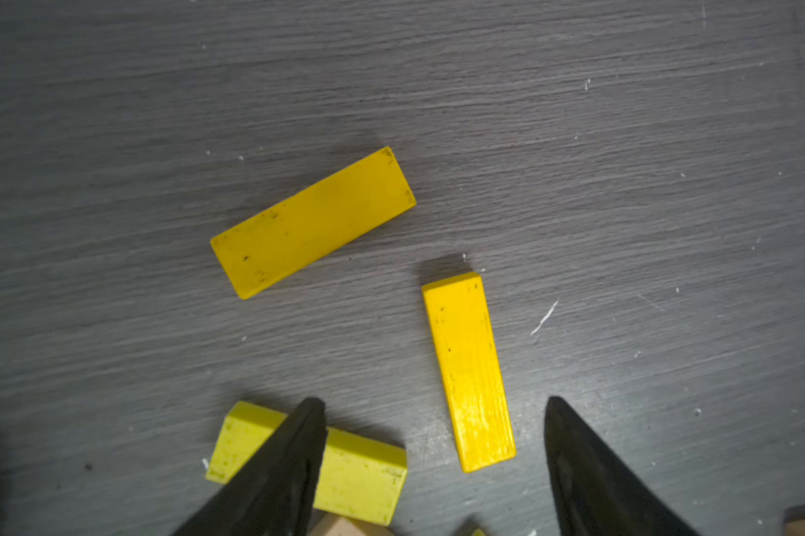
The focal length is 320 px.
Need depth of the long yellow block at (365, 466) from the camera.
=> ~15.5 cm
Tell me the sideways offset of the long yellow block at (365, 466) relative to the end effector.
=> 2.9 cm to the left
Give the up/down error between the gripper's forward axis and the long yellow block at (365, 466), measured in the wrist camera view.
=> 7.5 cm down
